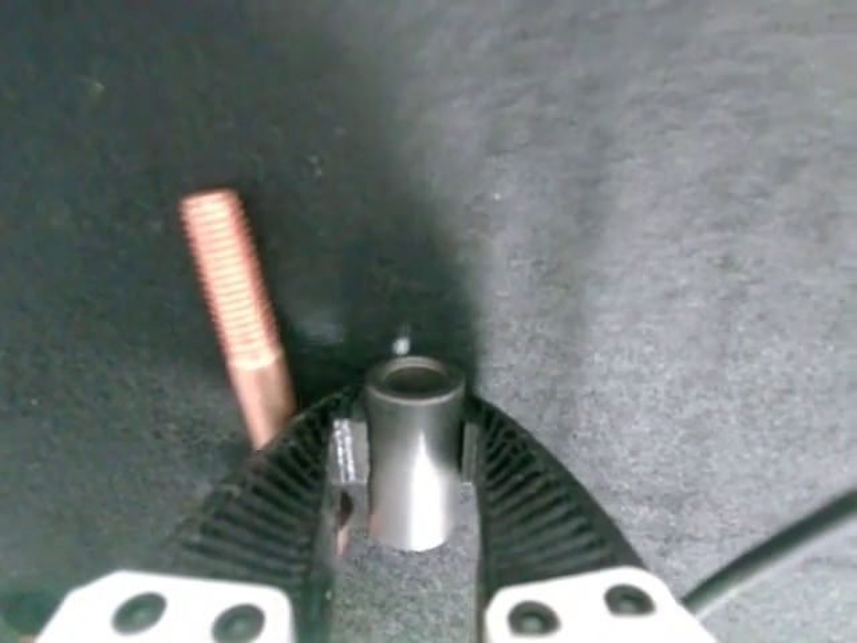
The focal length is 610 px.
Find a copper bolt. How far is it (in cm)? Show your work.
Location: (212, 215)
Edges: (214, 324), (270, 308)
Size in pixels = √((270 − 214)² + (324 − 308)²) = 58 px
True size ≈ 1.2 cm
Distance from the camera = focal length × true size / size in pixels = 610 × 1.2 / 58 = 12.6 cm
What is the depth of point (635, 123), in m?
0.110
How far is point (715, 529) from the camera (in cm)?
14.8
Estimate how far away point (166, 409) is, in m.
0.147
